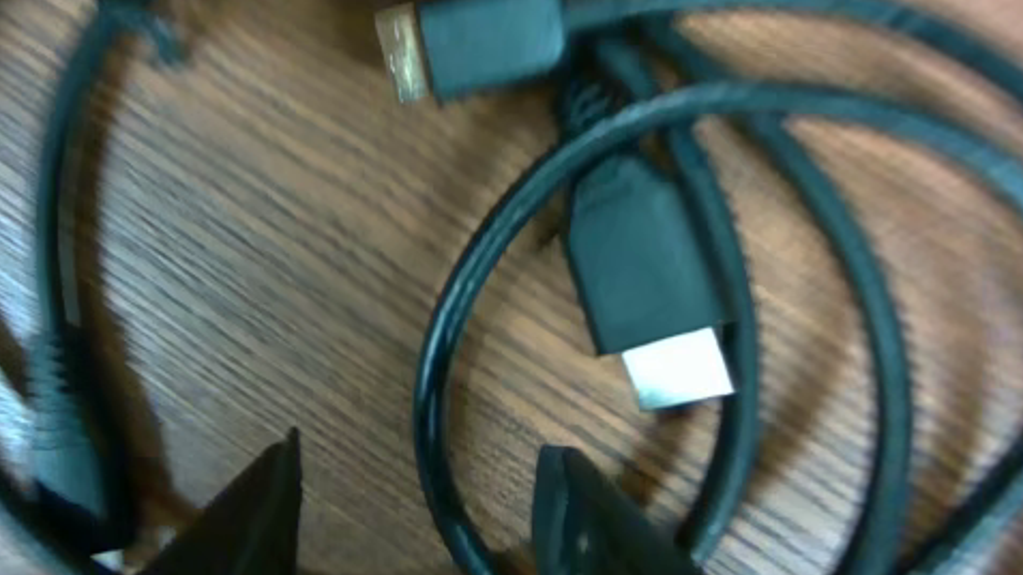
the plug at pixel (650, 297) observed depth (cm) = 10.6
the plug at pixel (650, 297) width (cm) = 2.0
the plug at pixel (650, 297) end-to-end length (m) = 0.039
